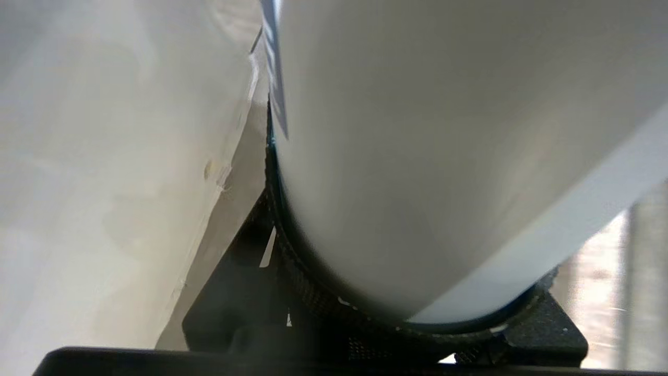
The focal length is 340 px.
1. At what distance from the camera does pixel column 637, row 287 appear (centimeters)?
28.8 centimeters
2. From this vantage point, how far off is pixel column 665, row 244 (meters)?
0.304 meters
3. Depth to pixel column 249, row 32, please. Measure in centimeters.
37.8 centimeters
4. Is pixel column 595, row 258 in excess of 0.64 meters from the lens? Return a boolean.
false
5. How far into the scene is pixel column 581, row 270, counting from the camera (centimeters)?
28.9 centimeters
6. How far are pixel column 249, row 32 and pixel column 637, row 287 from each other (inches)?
18.0 inches
